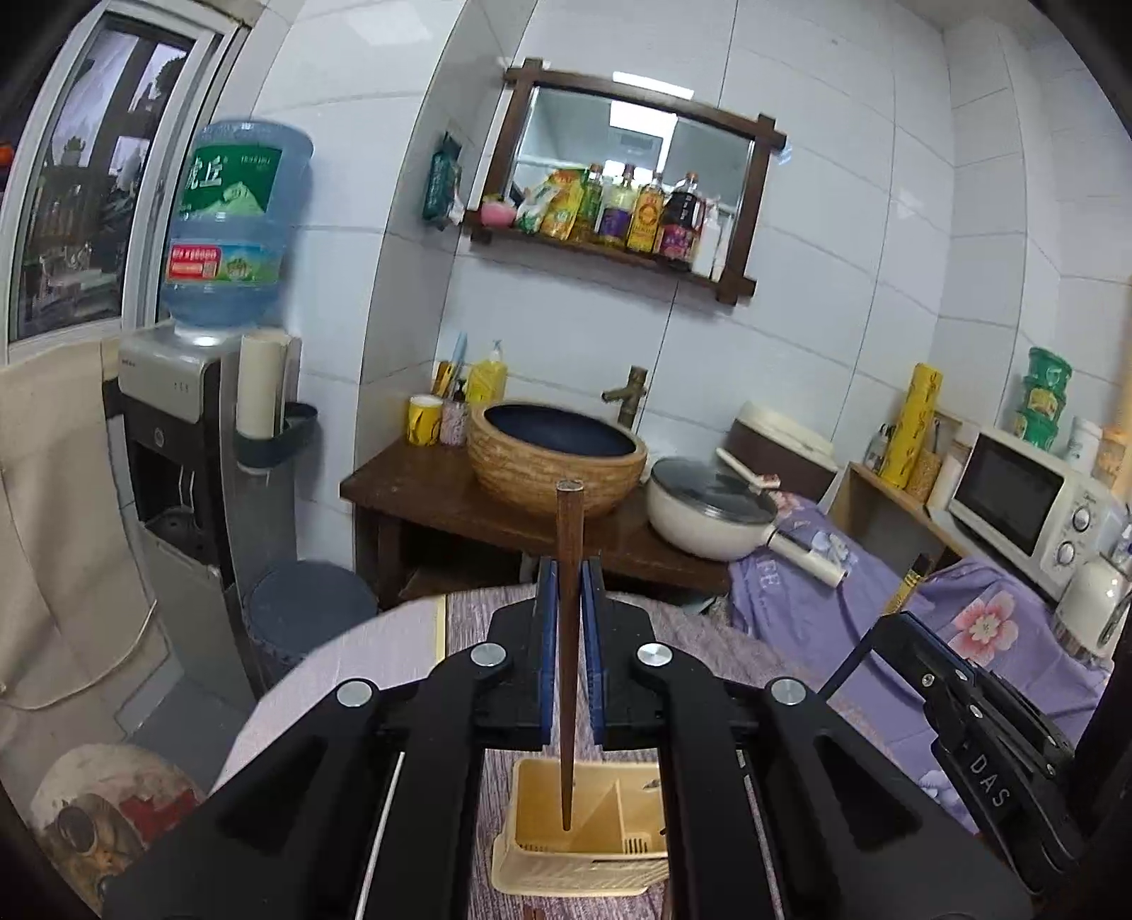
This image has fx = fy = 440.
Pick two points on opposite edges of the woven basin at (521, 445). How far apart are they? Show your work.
True size ≈ 34.3 cm
Edge pixels: (469, 437), (635, 485)
Apparent size = sqrt((635 - 469)^2 + (485 - 437)^2) = 173 px
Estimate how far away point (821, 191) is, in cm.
92.2
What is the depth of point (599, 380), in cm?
116.4
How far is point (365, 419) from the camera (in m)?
0.849
